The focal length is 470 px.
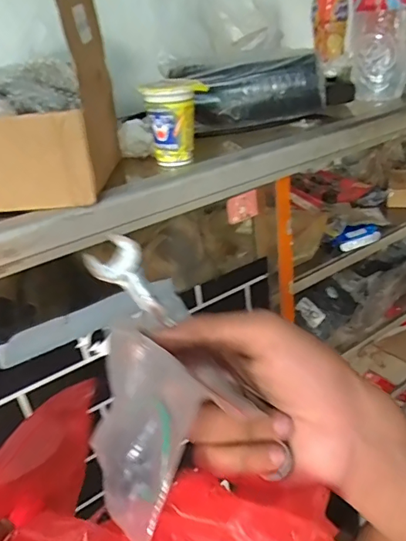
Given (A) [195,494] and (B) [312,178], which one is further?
(B) [312,178]

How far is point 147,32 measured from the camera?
83.9cm

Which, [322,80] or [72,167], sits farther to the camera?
[322,80]

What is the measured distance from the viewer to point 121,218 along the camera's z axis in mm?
476

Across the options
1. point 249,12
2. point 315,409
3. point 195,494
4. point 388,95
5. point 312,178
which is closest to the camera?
point 195,494

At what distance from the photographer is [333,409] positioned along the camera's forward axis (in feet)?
0.777

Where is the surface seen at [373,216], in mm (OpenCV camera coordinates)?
(315, -100, 847)

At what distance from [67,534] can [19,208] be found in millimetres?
310

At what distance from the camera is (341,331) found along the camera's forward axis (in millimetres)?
931

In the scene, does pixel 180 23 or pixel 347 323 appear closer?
pixel 180 23

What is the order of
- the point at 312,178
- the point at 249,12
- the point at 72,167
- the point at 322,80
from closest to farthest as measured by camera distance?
the point at 72,167 < the point at 322,80 < the point at 249,12 < the point at 312,178

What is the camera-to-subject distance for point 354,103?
0.745m

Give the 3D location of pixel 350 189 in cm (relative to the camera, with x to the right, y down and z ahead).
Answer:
(32.1, -17.7, 99.9)

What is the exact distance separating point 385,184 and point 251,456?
836mm

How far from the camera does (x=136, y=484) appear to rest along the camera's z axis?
0.197 metres

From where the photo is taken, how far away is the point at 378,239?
838 mm

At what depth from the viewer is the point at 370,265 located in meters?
0.981

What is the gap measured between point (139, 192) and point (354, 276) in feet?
1.830

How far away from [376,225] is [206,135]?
0.382 metres

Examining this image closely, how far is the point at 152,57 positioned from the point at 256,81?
28.4 cm

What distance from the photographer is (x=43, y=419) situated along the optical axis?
0.344m

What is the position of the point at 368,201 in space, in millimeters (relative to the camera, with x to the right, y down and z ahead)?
(342, -143, 949)

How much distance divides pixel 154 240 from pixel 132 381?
1.488 ft
